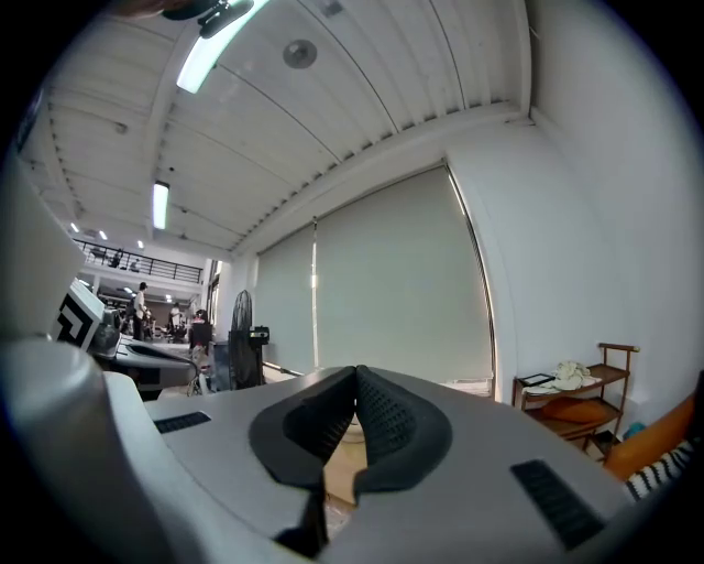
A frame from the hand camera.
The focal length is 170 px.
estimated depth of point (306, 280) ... 2432mm
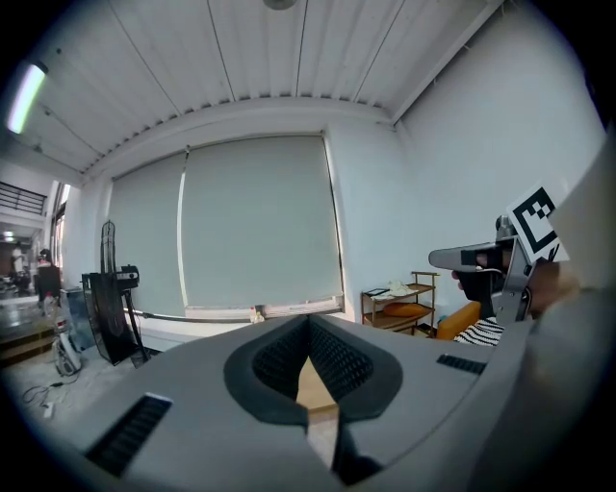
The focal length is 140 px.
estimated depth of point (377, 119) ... 1715mm
